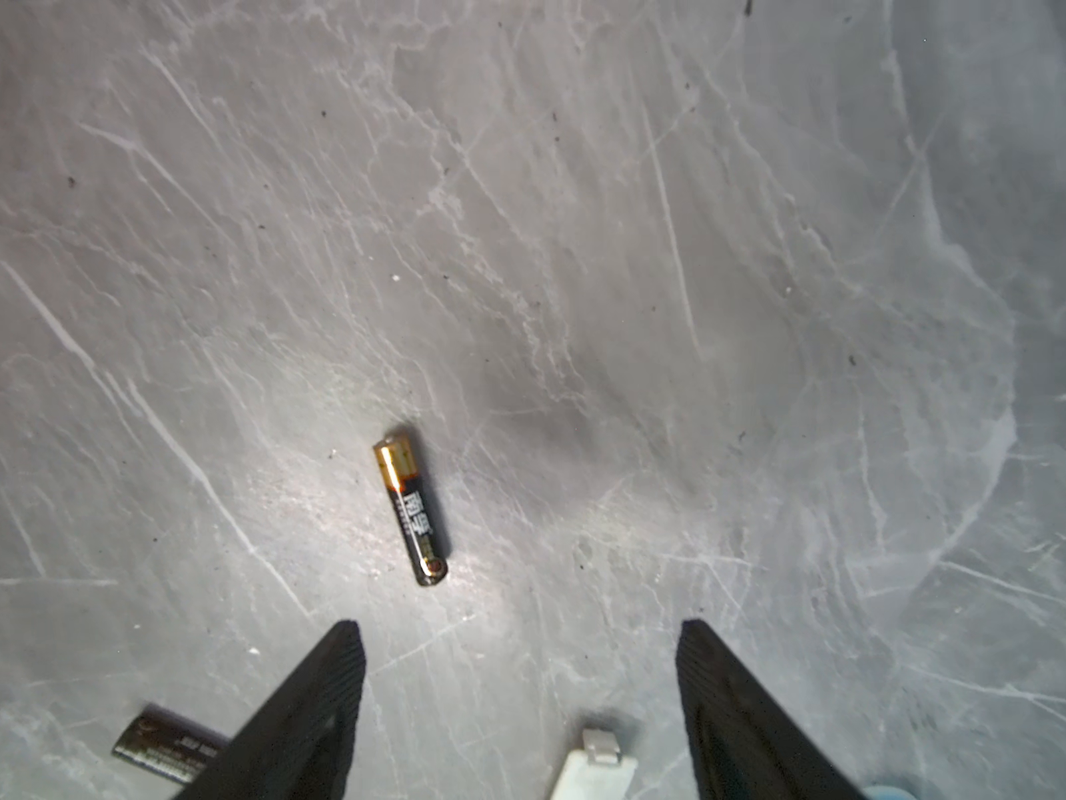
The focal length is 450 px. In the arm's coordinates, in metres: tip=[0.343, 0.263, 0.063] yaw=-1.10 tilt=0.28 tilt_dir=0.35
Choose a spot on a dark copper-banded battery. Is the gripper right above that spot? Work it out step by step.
Dark copper-banded battery: pixel (394, 451)
Going straight down, the gripper lands at: (517, 524)
Offset right in the image ≈ -0.035 m
Offset up in the image ≈ 0.027 m
Image right, in the arm's axes = (cos(yaw), sin(yaw)) = (cos(-1.10), sin(-1.10)) = (0.454, -0.891)
Image up, in the arm's axes = (-sin(yaw), cos(yaw)) = (0.891, 0.454)
Move = offset right · image right + offset up · image up = -0.035 · (0.454, -0.891) + 0.027 · (0.891, 0.454) = (0.008, 0.043) m
New position = tip + move = (0.343, 0.263) + (0.008, 0.043) = (0.351, 0.306) m
Length of the move = √(0.008² + 0.043²) = 0.044 m
Lined up (within 0.02 m)? 0.044 ≥ 0.02, so no
